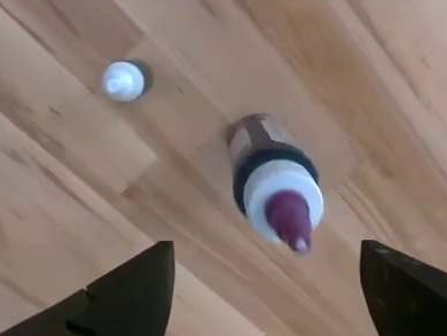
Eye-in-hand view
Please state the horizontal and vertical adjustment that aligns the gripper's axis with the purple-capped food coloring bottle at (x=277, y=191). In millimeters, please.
Right 5 mm; up 12 mm
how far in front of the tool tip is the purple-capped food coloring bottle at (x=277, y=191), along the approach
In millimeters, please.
23 mm
